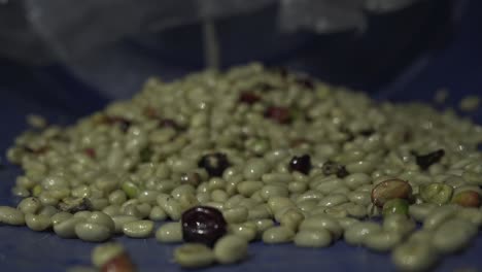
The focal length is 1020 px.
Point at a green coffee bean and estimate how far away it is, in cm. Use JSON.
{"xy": [453, 235], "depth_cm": 27.2}
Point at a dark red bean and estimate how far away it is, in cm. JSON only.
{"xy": [203, 225], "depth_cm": 29.6}
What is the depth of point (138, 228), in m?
0.309
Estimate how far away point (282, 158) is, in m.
0.358
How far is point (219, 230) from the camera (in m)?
0.296
